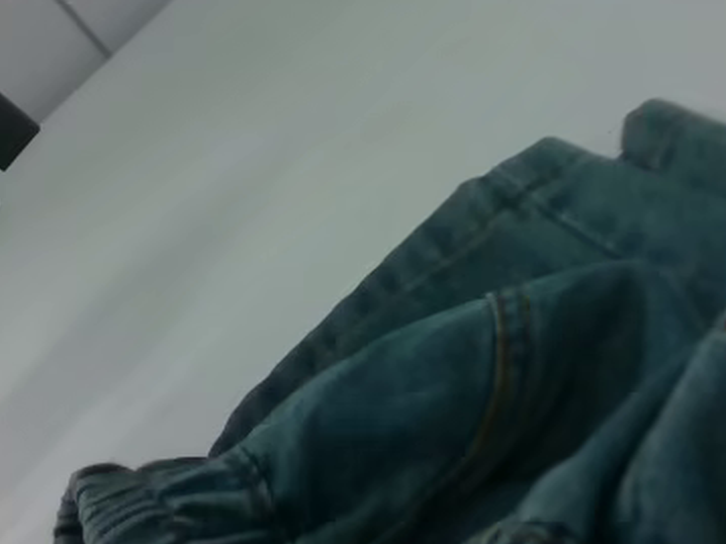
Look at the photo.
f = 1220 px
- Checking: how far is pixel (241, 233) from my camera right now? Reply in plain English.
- The depth of pixel (241, 233) is 53.2 cm.
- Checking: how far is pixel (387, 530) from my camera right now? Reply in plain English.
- The depth of pixel (387, 530) is 30.4 cm.
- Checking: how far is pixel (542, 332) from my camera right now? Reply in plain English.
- The depth of pixel (542, 332) is 30.9 cm.
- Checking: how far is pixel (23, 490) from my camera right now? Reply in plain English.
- The depth of pixel (23, 490) is 48.9 cm.
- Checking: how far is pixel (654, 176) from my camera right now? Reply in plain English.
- The depth of pixel (654, 176) is 35.7 cm.
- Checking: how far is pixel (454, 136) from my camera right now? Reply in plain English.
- The depth of pixel (454, 136) is 48.8 cm.
